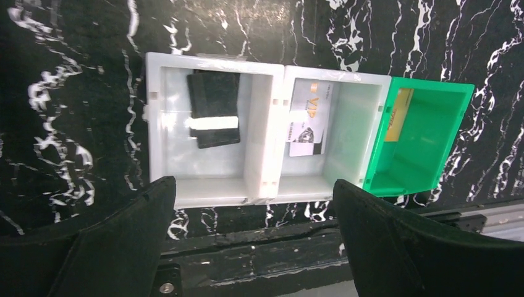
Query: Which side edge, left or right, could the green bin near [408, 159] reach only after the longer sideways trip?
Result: Left.
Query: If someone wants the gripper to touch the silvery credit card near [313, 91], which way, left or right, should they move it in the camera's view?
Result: Right.
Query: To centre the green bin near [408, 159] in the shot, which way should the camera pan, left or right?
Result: Right.
